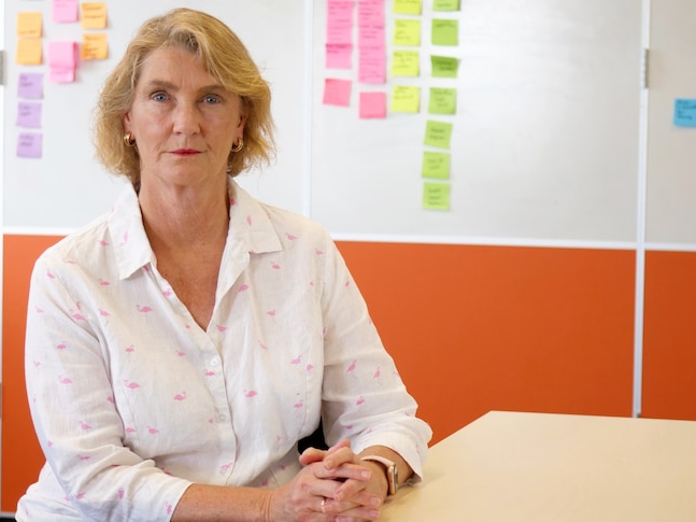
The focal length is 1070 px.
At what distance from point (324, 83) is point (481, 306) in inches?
34.4

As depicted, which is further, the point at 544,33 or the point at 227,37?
the point at 544,33

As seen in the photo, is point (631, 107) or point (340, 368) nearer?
point (340, 368)

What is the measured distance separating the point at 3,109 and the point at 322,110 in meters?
1.09

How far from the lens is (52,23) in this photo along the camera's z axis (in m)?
3.56

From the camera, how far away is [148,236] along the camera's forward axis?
182 cm

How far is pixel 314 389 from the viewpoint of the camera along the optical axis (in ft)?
5.75

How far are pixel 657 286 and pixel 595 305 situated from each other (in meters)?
0.20

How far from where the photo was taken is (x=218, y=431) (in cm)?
167

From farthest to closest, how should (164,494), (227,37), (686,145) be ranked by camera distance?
(686,145)
(227,37)
(164,494)

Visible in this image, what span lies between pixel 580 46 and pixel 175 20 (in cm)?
183

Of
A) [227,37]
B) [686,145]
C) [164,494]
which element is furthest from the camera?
[686,145]

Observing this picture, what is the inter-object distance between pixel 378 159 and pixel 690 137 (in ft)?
3.16

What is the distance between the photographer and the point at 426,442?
1734mm

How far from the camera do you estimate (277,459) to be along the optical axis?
172 cm

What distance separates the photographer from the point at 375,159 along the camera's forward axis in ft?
11.2

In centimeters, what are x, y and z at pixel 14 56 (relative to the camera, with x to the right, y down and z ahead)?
(-112, -69, 358)

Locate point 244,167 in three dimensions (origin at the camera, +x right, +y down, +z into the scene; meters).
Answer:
(-0.20, -0.18, 2.03)

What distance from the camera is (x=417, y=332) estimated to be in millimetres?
3430

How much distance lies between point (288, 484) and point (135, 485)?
0.74 ft

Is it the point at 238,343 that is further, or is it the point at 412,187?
the point at 412,187

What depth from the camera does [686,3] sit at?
3233mm

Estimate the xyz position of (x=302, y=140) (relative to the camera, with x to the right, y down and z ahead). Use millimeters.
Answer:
(-146, -390, 3455)
